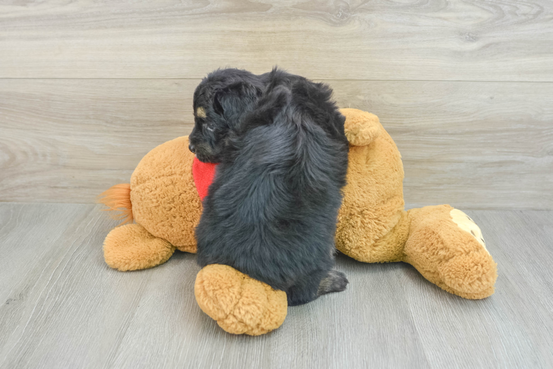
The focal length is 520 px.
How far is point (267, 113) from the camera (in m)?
0.551
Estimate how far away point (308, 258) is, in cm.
55.7
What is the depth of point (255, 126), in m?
0.556
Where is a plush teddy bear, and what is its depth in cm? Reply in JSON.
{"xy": [357, 227], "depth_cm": 65.8}
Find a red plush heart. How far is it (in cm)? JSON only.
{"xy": [202, 176], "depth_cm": 63.9}
